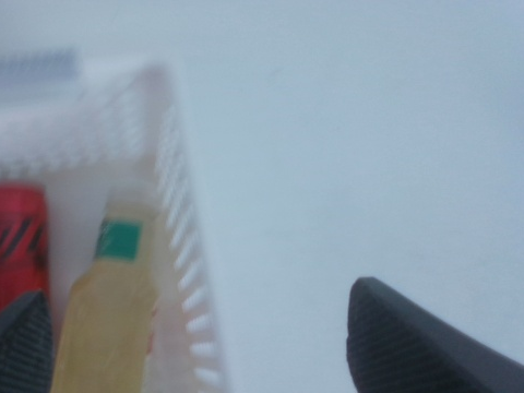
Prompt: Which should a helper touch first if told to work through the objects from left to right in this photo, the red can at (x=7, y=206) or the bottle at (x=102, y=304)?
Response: The red can.

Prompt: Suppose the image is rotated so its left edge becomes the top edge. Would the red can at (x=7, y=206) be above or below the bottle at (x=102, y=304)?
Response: Above.

